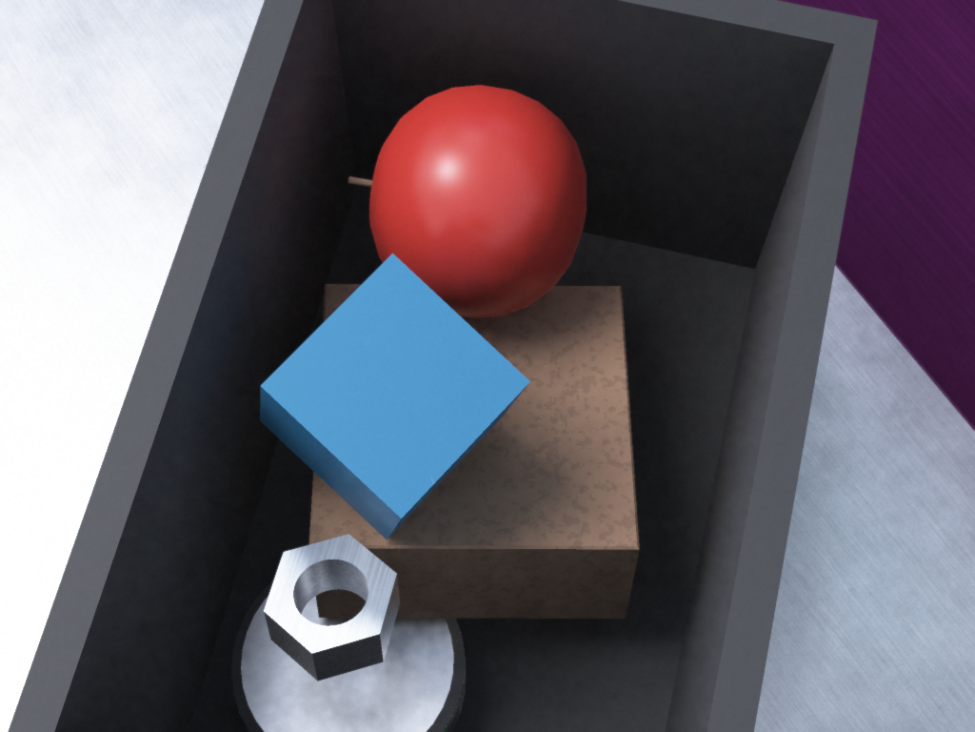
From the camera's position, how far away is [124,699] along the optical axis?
20.23 inches

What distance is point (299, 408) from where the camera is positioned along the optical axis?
0.495 metres

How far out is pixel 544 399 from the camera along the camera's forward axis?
582mm

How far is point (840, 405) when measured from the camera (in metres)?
0.671

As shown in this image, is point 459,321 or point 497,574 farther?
point 497,574

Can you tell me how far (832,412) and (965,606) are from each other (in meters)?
0.093

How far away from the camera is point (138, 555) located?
19.44 inches

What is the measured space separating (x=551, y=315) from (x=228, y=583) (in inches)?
6.38

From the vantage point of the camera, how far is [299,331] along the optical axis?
655 millimetres

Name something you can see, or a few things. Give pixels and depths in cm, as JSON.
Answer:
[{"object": "cube", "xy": [388, 396], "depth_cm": 49.9}]

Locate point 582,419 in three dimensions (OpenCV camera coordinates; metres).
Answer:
(0.034, 0.019, 0.577)

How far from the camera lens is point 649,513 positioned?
64.9 centimetres

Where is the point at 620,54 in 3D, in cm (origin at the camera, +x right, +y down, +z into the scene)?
(4.7, -10.9, 57.2)

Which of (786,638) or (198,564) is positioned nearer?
(198,564)

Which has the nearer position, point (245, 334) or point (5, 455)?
point (245, 334)

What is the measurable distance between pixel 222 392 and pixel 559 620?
168 mm

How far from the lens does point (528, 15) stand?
56.4cm

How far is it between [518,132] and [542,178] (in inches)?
0.70
